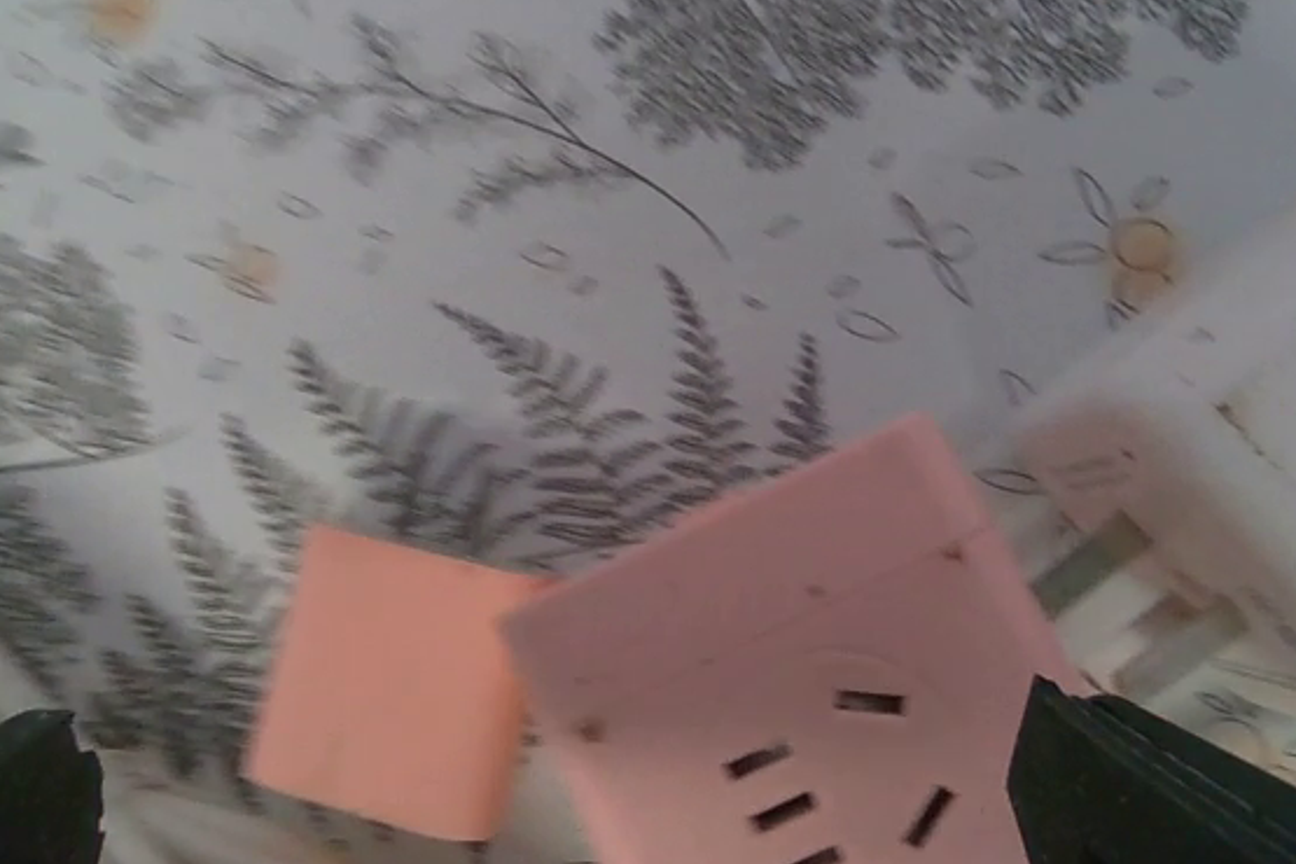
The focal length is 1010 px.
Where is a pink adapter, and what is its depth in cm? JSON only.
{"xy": [781, 671], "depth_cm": 11.5}
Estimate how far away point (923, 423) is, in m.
0.12
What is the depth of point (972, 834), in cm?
11.1
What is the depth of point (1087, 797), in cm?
8.4
